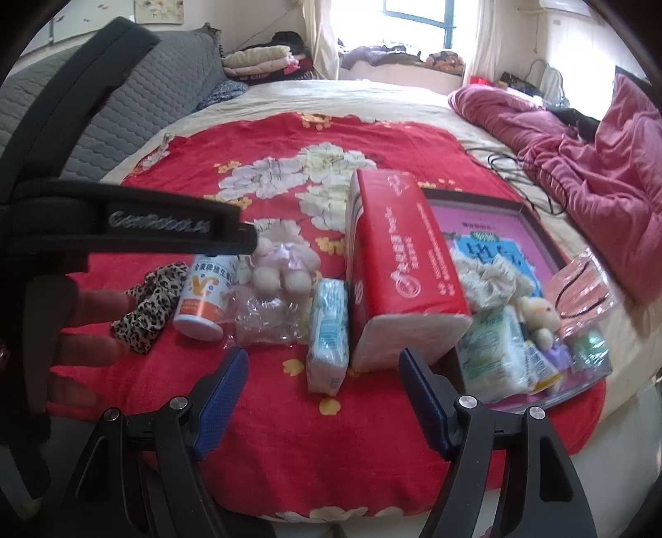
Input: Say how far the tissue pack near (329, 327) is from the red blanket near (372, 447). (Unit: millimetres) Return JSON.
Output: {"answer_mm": 96}
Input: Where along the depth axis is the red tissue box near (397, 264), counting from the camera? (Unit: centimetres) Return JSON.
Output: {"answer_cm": 16}
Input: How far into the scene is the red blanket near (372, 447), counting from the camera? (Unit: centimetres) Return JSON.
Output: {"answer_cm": 16}
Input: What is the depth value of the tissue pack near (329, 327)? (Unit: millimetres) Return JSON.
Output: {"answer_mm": 167}
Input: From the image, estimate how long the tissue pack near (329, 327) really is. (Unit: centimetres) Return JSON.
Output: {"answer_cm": 9}
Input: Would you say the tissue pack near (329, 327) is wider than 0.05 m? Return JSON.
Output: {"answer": false}
